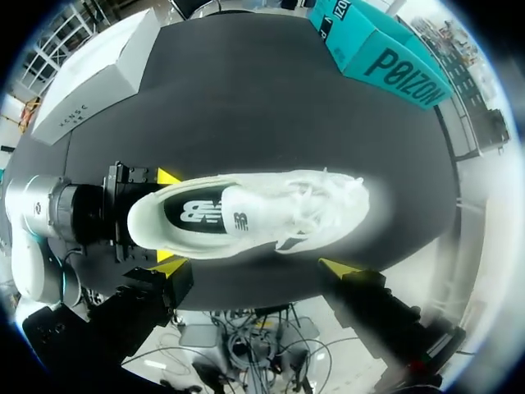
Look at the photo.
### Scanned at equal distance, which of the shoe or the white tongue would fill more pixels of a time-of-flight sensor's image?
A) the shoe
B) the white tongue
A

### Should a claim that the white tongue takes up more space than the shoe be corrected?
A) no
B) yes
B

